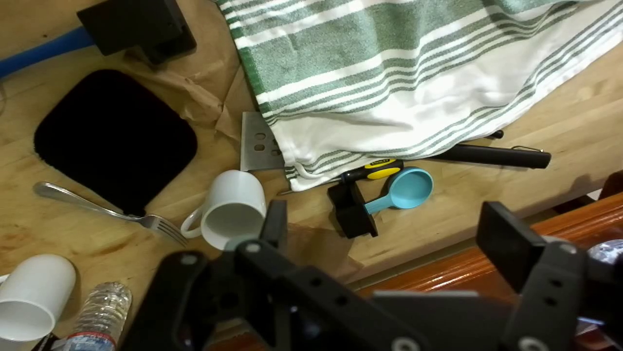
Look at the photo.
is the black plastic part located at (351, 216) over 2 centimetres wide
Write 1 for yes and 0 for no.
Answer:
1
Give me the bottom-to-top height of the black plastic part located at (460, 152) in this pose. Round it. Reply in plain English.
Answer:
It stands 3 centimetres high.
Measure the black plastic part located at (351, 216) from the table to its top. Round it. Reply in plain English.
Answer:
I'd say 5 centimetres.
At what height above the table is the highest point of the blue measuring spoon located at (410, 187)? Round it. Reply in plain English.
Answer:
Its top is 3 centimetres up.
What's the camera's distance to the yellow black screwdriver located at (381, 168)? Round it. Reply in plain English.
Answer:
That's 53 centimetres.
